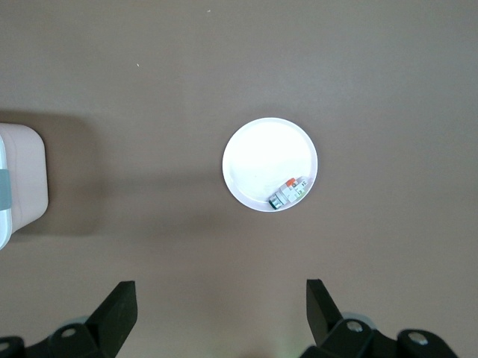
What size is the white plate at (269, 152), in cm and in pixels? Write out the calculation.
True span ≈ 18.7 cm
Edges: (222, 164), (318, 164)
Span in the image = 318 − 222 = 96 px
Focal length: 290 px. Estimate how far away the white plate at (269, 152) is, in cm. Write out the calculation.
Distance = focal length × true span ÷ span in the image = 290 × 18.7 ÷ 96 = 56.5 cm
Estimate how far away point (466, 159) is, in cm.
56.9
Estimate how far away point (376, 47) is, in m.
0.54
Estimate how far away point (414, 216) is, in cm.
59.3
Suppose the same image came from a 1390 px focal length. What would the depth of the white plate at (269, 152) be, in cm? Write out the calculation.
Distance = focal length × true span ÷ span in the image = 1390 × 18.7 ÷ 96 = 270.8 cm
